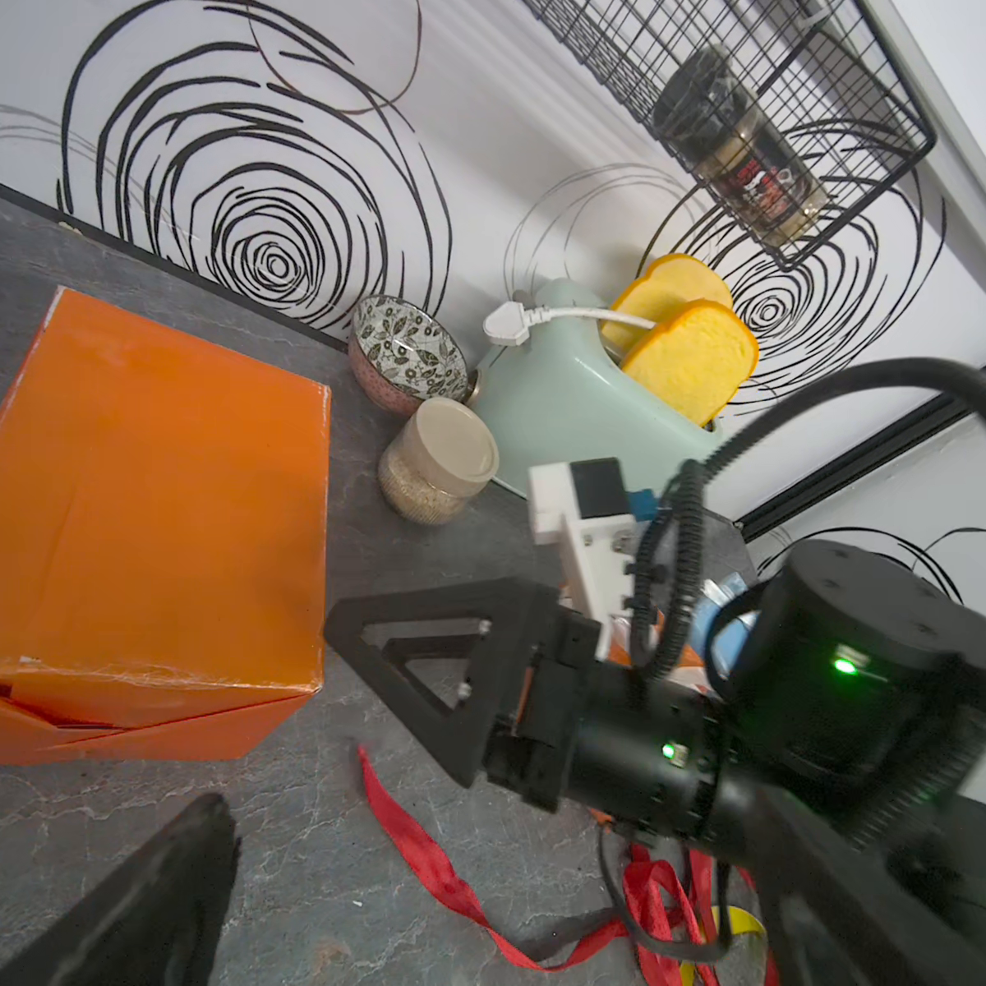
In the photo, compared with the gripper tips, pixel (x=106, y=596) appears higher.
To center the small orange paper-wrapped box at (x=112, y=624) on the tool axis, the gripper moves 0.142 m left and 0.046 m down.
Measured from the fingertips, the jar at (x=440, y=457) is 0.335 m away.
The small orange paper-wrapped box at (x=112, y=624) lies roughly 0.181 m from the fingertips.
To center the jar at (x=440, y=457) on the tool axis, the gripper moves 0.035 m left and 0.075 m down.
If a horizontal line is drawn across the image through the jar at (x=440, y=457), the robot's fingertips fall below it.
